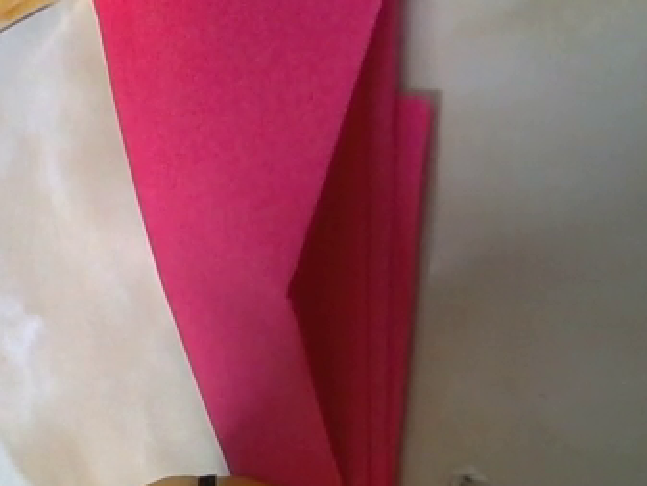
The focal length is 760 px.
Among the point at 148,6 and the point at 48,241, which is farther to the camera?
the point at 48,241

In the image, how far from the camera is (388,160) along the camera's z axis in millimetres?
69

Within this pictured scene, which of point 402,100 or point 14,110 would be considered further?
point 14,110

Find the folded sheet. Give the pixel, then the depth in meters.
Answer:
(265, 108), 0.074 meters

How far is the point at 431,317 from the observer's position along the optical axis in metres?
0.072

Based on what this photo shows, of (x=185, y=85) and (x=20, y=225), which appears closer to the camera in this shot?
(x=185, y=85)

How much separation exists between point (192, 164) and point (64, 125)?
0.096 feet

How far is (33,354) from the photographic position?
119mm

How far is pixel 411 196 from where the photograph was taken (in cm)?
6.8

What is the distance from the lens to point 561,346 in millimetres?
65

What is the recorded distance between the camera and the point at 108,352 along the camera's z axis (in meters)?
0.106

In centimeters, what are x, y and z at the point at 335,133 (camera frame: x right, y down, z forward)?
(0.1, -1.0, 7.1)

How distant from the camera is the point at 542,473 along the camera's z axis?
0.068 metres

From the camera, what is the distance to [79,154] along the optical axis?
100mm

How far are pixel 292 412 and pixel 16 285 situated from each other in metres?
0.061

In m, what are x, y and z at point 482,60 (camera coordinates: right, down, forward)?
(0.013, -0.015, 0.063)

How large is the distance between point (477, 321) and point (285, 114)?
2.6 cm

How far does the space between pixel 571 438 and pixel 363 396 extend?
0.019 m
